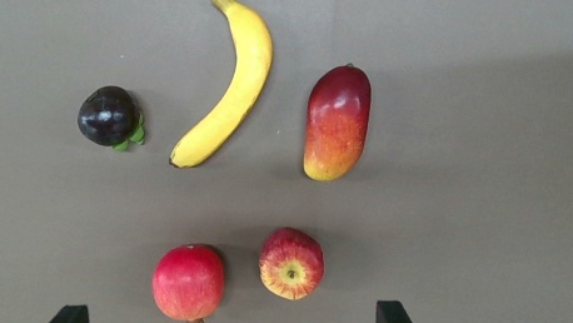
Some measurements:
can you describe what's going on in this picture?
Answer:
five pieces of what looks like fruit are spread out on a plain grey surface. there's a yellow banana, a red and orange mango-shaped one, a dark round one with green leaves, and two round red ones near the bottom. two black tips show at the bottom edge of the view.
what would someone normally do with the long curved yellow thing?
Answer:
peel it and eat it
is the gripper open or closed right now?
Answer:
it's open, with its two black fingertips spread well apart.
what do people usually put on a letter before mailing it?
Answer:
a postage stamp
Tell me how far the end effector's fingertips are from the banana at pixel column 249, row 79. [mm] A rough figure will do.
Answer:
348 mm
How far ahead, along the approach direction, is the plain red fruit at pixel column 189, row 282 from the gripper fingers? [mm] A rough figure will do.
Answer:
325 mm
